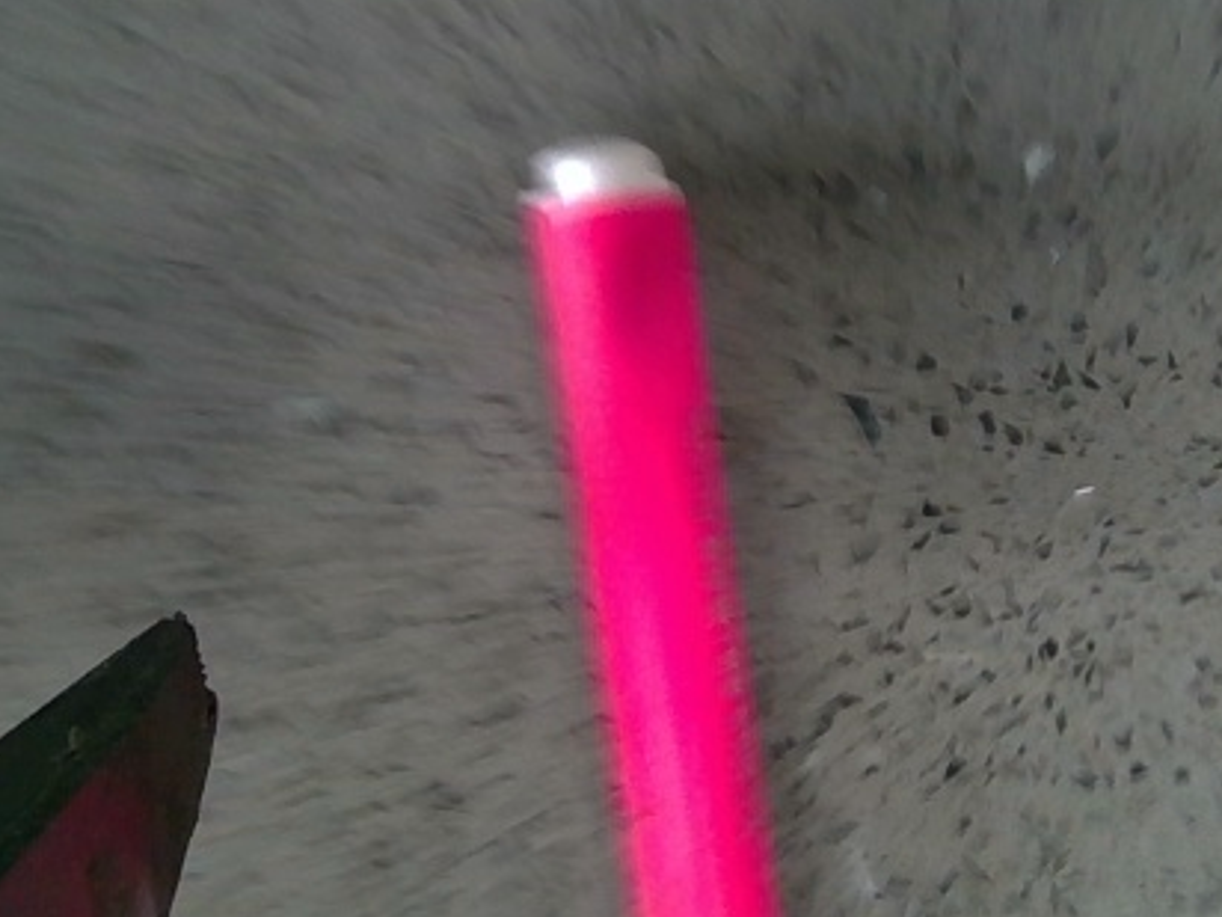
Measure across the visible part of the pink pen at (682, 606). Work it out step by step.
Real size ≈ 1.5 cm
Opposite edges: (592, 620), (736, 599)
Size in pixels = √((736 − 592)² + (620 − 599)²) = 146 px
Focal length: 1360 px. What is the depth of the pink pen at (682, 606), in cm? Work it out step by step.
Depth = focal length × real size / size in pixels = 1360 × 1.5 / 146 = 14.0 cm
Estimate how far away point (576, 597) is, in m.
0.15
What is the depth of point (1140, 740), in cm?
14.5
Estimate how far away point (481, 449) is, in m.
0.15
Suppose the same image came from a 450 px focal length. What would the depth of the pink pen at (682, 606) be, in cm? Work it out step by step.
Depth = focal length × real size / size in pixels = 450 × 1.5 / 146 = 4.6 cm
